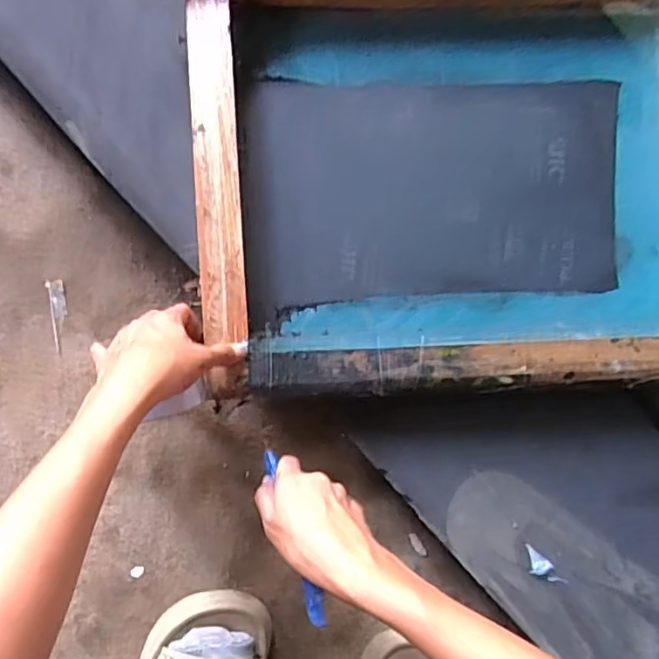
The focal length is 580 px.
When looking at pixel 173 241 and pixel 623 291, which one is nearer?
pixel 173 241

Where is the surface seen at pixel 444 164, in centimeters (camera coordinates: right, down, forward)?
(9.5, -14.0, 56.2)

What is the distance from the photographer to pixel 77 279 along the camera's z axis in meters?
0.522

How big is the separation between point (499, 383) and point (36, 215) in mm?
434

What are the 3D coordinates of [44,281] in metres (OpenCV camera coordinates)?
(-0.263, -0.044, 0.512)

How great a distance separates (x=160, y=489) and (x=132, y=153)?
29.3 cm

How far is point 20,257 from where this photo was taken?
51.1 centimetres

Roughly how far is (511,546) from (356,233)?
0.303 meters

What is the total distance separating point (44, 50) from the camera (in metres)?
0.508

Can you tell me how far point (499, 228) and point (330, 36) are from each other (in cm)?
22.1

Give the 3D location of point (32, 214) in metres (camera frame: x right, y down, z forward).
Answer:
(-0.275, -0.105, 0.522)

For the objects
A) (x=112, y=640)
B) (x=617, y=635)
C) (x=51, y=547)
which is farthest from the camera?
(x=617, y=635)

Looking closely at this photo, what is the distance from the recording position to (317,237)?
0.524 metres

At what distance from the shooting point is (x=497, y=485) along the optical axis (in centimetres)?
51.4

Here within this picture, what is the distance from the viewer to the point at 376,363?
1.556 feet

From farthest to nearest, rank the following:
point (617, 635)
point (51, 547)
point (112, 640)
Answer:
point (617, 635), point (112, 640), point (51, 547)

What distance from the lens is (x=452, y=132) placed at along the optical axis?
0.568 m

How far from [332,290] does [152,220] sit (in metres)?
0.166

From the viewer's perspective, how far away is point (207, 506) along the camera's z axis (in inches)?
19.74

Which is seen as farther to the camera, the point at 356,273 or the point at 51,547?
the point at 356,273

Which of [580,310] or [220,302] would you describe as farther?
[580,310]

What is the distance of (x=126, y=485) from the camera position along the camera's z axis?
1.599 feet

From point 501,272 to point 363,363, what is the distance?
156 millimetres
